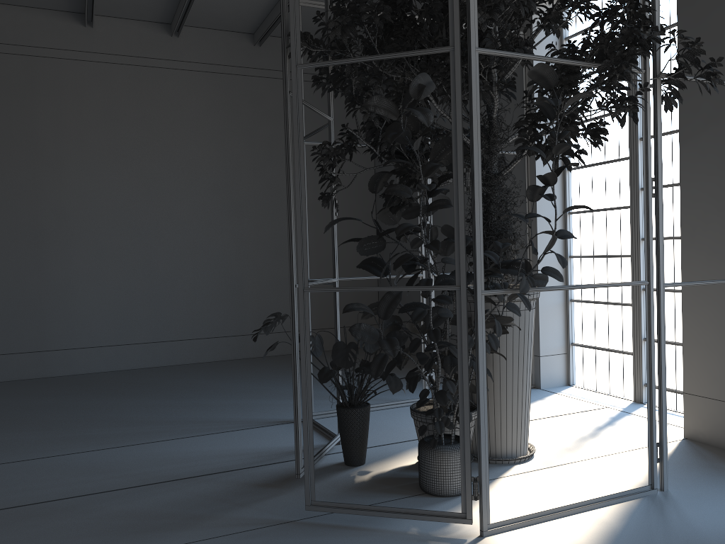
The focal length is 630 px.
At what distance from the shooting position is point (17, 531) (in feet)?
10.3

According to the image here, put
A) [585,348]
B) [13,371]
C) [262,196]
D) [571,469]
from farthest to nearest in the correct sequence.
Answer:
[262,196]
[13,371]
[585,348]
[571,469]

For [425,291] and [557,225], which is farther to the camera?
[557,225]

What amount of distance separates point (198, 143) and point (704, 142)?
596 cm

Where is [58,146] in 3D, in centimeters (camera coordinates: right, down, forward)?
(-360, -149, 743)

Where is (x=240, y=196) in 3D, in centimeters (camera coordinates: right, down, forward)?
(-162, -100, 833)

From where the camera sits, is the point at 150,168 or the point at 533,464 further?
the point at 150,168

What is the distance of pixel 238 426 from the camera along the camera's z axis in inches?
196

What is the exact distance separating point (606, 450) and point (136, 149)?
6.34 meters

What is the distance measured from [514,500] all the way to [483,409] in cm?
76

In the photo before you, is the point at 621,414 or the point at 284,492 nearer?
the point at 284,492

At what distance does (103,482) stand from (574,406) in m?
3.69

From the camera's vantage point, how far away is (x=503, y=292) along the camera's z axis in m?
2.96

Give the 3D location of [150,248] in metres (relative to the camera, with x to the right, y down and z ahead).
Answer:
(-2.66, -0.29, 7.87)

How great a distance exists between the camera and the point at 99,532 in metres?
3.09

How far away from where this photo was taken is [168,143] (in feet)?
26.1

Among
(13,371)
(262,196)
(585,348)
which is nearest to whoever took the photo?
(585,348)

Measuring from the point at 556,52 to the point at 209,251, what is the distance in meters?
5.30

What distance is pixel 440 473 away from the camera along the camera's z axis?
3401 mm

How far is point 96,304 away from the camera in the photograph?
762 centimetres

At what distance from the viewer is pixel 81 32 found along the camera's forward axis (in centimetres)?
752

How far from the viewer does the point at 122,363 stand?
775 cm

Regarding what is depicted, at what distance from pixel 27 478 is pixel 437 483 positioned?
255 centimetres
